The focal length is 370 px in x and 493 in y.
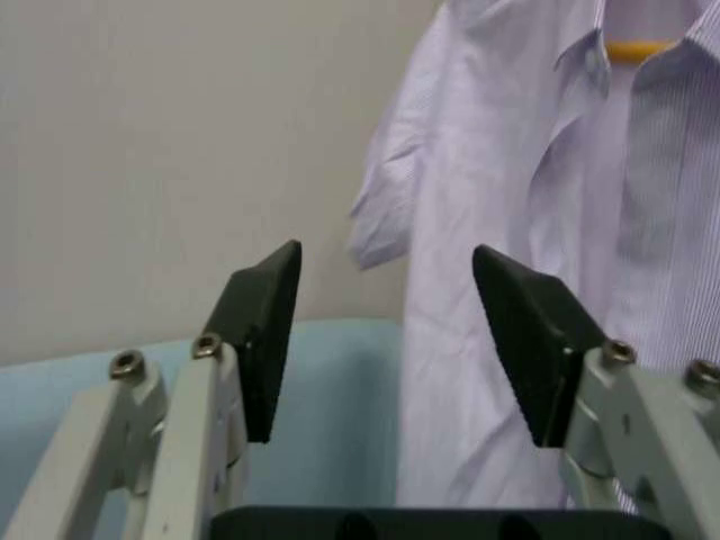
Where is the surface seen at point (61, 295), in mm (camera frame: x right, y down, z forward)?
(-417, 25, 508)

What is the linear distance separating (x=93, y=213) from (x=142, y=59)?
0.570 ft

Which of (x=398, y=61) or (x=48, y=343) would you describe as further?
(x=398, y=61)

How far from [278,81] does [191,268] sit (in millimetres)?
268

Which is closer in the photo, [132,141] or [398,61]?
[132,141]

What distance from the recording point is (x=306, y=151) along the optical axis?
0.65m

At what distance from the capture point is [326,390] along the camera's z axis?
64.8 cm

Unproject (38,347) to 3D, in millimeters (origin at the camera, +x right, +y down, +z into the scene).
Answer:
(-453, 80, 512)

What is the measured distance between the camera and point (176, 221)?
0.56m

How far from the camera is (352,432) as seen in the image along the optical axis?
0.69m

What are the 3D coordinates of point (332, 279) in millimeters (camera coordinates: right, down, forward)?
(-51, 12, 742)

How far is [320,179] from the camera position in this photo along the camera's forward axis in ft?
2.23

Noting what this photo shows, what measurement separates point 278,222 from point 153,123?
0.732ft

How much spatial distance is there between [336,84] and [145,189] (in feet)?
1.12

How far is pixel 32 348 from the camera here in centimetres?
50.9

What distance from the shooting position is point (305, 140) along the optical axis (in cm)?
64.5

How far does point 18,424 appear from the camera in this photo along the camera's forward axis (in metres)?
0.44

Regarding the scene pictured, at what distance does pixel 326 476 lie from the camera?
67.5 cm

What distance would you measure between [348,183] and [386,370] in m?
0.28

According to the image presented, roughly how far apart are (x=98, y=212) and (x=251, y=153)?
0.23 meters
